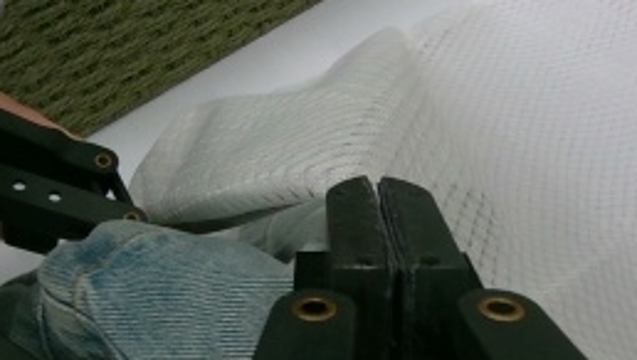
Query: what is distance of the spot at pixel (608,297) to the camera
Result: 25.2 cm
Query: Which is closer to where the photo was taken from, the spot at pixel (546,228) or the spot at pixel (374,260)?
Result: the spot at pixel (374,260)
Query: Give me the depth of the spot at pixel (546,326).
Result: 6.6 cm
